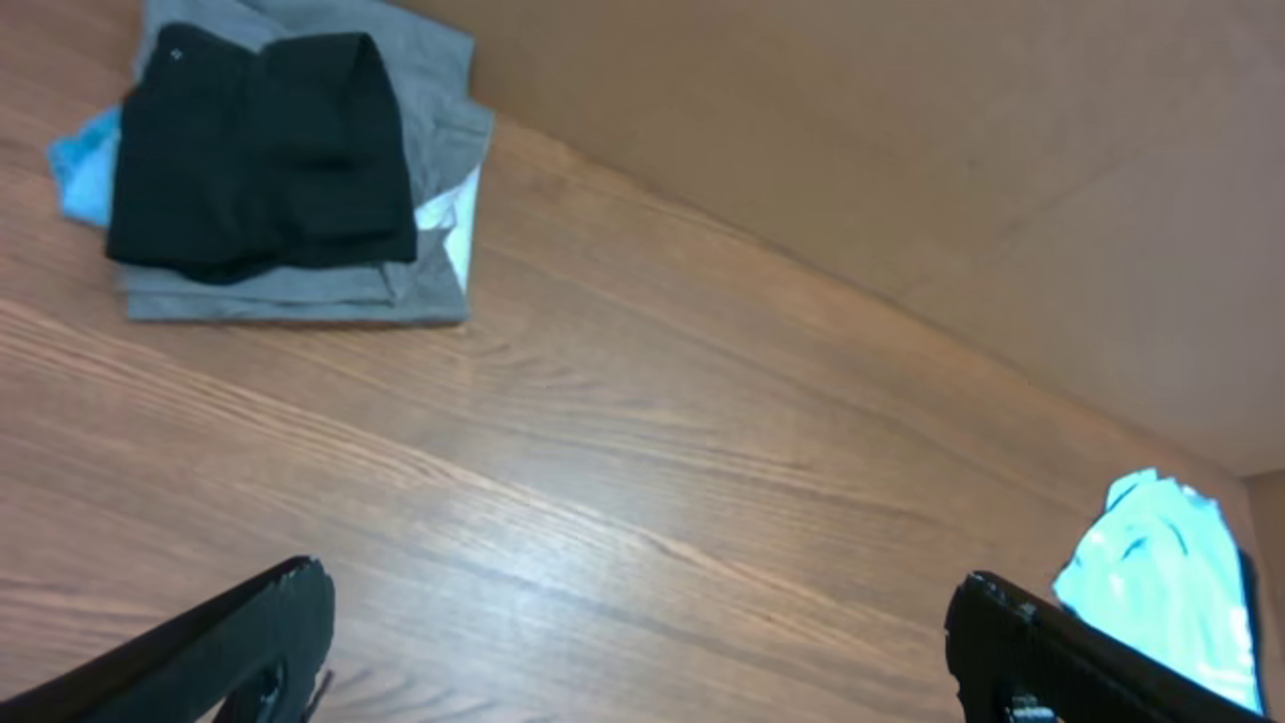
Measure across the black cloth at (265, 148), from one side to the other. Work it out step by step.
Physical span: about 18.0 cm
Edge pixels: (259, 271), (272, 44)
Apparent span = sqrt((272 - 259)^2 + (271 - 44)^2) = 227 px
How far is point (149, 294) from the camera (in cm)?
47.4
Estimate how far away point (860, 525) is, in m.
0.68
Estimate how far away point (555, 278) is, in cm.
65.1
